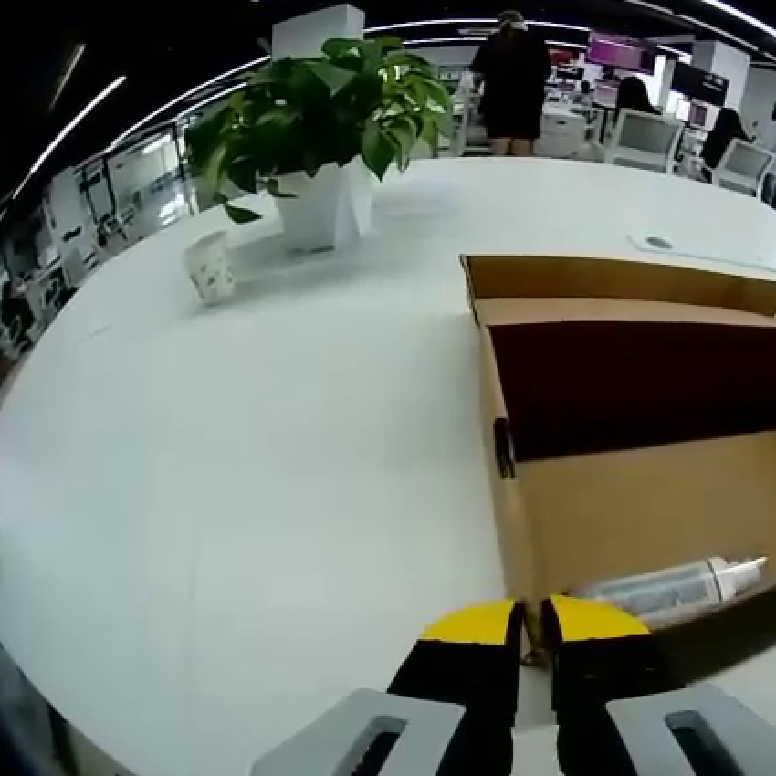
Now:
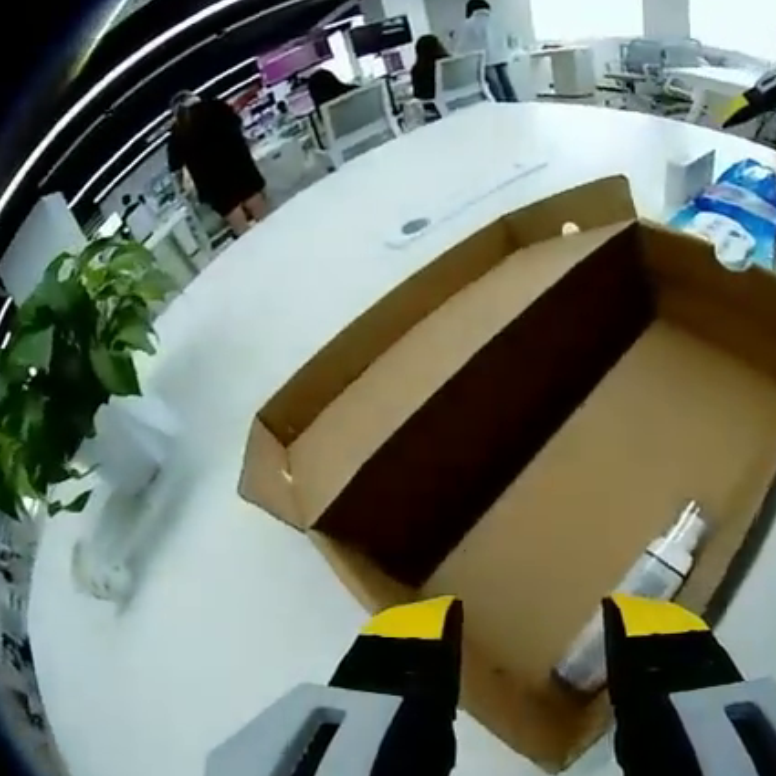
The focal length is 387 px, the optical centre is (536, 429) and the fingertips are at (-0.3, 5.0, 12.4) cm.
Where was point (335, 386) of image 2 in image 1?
[538, 288]
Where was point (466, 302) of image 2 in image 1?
[677, 308]
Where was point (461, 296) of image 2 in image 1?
[675, 305]
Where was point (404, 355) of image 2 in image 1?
[613, 304]
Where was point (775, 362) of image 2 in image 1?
out of view
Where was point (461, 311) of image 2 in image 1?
[673, 308]
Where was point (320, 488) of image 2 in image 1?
[501, 316]
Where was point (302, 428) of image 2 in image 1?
[490, 296]
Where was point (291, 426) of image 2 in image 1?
[484, 286]
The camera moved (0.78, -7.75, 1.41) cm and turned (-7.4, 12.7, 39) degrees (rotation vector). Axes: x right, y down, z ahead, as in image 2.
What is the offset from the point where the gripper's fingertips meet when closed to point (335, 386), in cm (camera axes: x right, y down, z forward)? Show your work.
In image 1: (538, 288)
Lens distortion: large, but it has little effect on this depth
With the camera's turn undone = (538, 288) rotated by (7.4, -12.7, -39) degrees = (337, 287)
Disparity in y = 287 - 386 = -99 px
Pixels from centre = 287 - 429 = -142 px
Depth = (focal length × move down - pixels from centre × move ahead) / disparity = (387 × (-7.75) - (-142) × 1.41) / (-99) = (-2999.25 - (-200.22)) / (-99) = -2799.03 / (-99) = 28.3 cm
Right of the camera ≈ -16.4 cm
Down from the camera ≈ -3.5 cm
From the fingertips = (right, down, depth) - fingertips = (-16.4, -3.5, 28.3) - (-0.3, 5.0, 12.4) = (-16.1, -8.5, 15.9) cm
Between the fingers? no
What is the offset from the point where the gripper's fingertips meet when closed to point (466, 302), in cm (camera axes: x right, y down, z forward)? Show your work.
In image 1: (677, 308)
Lens distortion: too large to triangulate
Depth by eye ≈ 29.3 cm
Right of the camera ≈ -5.6 cm
Down from the camera ≈ -10.1 cm
From the fingertips = (right, down, depth) - fingertips = (-5.6, -10.1, 29.3) - (-0.3, 5.0, 12.4) = (-5.3, -15.1, 16.9) cm
Between the fingers? no
